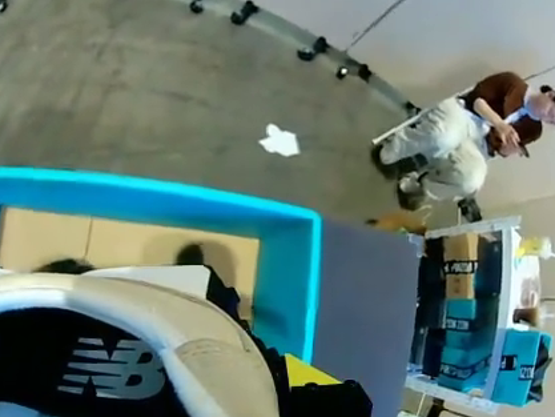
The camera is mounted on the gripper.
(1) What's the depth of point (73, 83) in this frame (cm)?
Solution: Roughly 98.6 cm from the viewpoint.
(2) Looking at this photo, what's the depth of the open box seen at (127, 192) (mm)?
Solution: 194 mm or so.
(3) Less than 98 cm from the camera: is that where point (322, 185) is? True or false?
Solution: False.
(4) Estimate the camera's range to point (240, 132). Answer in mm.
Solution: Looks like 1253 mm.
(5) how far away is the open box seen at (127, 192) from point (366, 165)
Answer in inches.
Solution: About 58.8 in.
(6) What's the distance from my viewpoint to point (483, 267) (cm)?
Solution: Around 99.1 cm.
